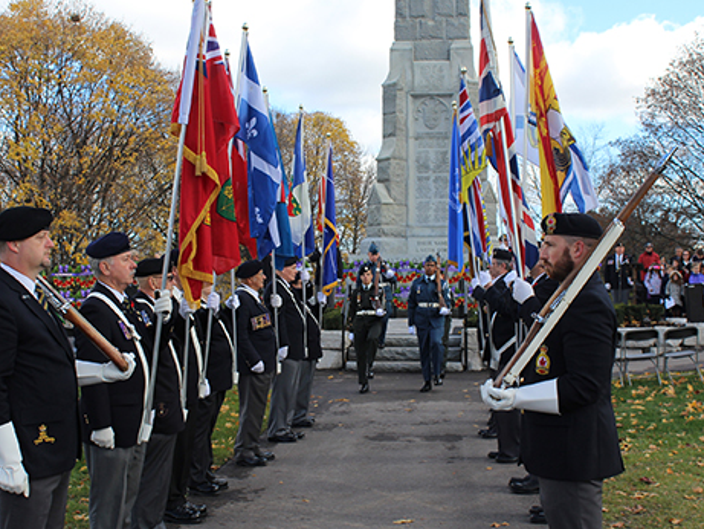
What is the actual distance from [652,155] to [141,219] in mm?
23822

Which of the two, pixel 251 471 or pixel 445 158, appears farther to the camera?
pixel 445 158

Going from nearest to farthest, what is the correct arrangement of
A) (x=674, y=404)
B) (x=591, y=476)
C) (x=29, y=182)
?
1. (x=591, y=476)
2. (x=674, y=404)
3. (x=29, y=182)

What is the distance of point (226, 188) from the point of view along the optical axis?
590 centimetres

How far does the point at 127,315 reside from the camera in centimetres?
448

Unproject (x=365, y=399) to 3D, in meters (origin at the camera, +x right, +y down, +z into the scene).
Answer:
(0.22, 2.17, 11.41)

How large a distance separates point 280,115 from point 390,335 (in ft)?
109

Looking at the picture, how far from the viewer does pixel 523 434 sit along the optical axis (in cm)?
359

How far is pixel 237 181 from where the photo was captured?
761cm

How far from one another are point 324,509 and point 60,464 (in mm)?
3008

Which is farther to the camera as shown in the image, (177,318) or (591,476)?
(177,318)

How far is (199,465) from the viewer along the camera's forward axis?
6.39 metres

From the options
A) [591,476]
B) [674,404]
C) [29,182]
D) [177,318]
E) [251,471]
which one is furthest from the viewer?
[29,182]

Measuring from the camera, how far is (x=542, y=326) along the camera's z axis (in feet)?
11.1

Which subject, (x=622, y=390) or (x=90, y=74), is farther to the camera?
(x=90, y=74)

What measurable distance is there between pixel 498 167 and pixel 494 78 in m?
1.09

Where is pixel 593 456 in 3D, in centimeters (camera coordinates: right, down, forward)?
(112, 89, 333)

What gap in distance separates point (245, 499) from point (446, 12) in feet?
60.7

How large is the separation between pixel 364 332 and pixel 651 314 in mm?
8843

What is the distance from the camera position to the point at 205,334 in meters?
6.77

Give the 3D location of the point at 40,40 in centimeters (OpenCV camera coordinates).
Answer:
(-932, -669, 2118)

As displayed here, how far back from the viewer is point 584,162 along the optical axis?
23.3 ft

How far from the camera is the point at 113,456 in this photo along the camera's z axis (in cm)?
419
